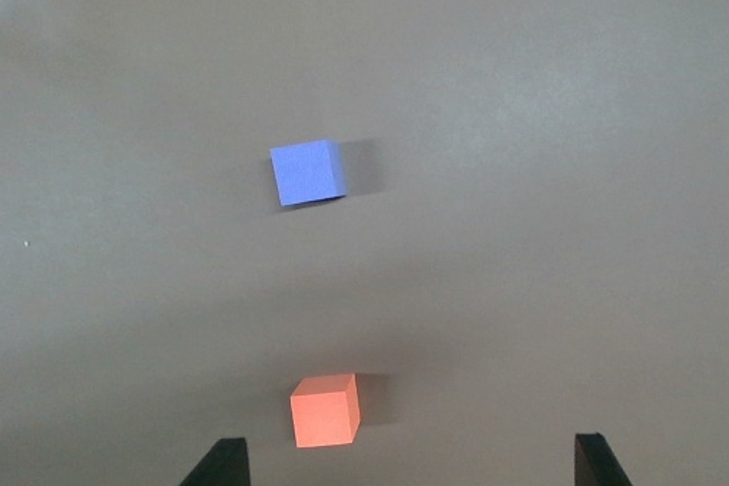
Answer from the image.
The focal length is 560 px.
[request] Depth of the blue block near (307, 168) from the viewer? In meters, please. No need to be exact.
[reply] 0.57 meters
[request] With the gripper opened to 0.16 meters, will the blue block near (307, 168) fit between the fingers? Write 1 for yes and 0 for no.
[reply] 1
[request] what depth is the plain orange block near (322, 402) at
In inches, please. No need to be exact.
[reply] 24 inches
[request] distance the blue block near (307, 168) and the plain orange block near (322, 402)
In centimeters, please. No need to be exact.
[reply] 25 centimeters
